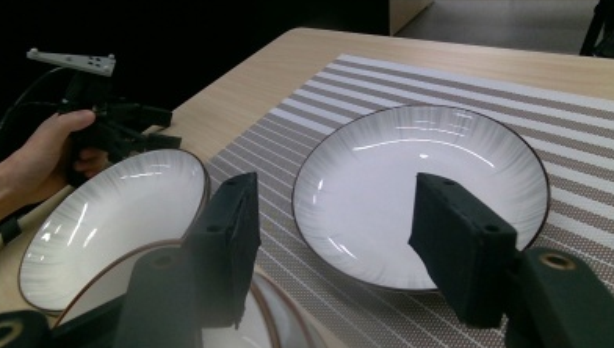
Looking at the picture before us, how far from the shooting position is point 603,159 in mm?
257

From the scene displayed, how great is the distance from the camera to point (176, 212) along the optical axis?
33.6 centimetres

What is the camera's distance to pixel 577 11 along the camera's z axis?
155.7 centimetres

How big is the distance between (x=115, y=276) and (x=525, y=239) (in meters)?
0.220

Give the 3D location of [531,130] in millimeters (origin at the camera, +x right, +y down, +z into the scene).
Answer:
(197, -38, 297)

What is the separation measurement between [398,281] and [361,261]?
0.033 m

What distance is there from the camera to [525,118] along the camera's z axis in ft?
1.011

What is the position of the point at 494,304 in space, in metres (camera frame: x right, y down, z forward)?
(0.038, 0.026, 0.068)

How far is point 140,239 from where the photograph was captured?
323mm

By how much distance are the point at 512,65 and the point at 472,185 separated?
18.8 cm

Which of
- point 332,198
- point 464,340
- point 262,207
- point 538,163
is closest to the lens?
point 464,340

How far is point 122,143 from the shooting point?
1.237ft

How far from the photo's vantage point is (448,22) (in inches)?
72.16

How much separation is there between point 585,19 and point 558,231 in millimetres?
1807

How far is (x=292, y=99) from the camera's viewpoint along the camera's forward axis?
1.467 feet

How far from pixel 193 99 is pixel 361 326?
435 millimetres

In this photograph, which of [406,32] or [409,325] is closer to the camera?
[409,325]

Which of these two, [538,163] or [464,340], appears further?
[538,163]

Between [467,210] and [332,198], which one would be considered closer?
[467,210]

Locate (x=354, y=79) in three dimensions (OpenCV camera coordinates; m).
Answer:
(0.061, -0.122, 0.439)

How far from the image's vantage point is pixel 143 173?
37.6 cm

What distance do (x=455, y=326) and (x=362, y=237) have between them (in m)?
0.085

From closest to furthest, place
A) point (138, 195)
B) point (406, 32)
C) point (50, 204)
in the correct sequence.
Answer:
1. point (138, 195)
2. point (50, 204)
3. point (406, 32)
